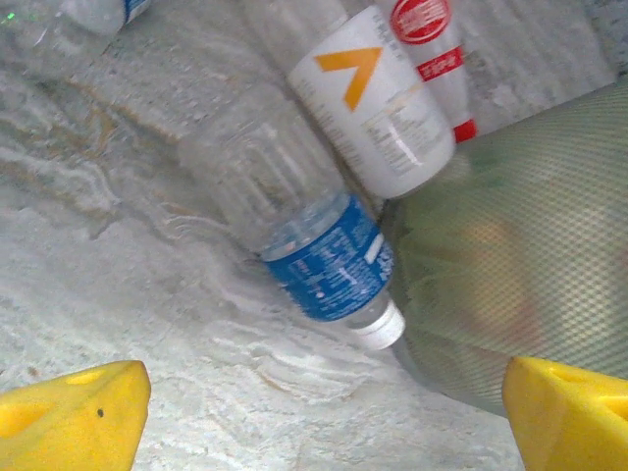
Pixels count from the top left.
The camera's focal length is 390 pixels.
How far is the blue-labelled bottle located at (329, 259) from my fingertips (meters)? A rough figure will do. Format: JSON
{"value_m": 0.10}
